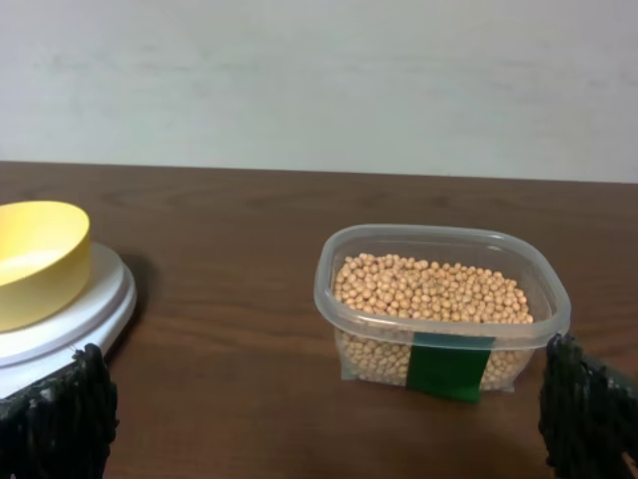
> closer to camera: the point at column 429, row 385 or the point at column 21, row 116?
the point at column 429, row 385
> Report the depth value at the point at column 593, row 268. Report lengths in inches.
approx. 16.1 in
> In three-dimensional space, how far apart are the point at column 467, row 339 and the point at column 93, row 157 in inches?
approx. 23.8 in
> Is the point at column 455, row 221 nearer to the point the photo was taken from than the point at column 351, row 394? Return a boolean.
false
> The point at column 467, row 339 — depth in inches?
approx. 9.8 in
> What distance separates the point at column 93, row 157 from the camera in inches?
approx. 25.2 in
> what is distance between the point at column 455, row 221 and the point at column 429, row 385
Report lengths in inches.
approx. 9.8 in
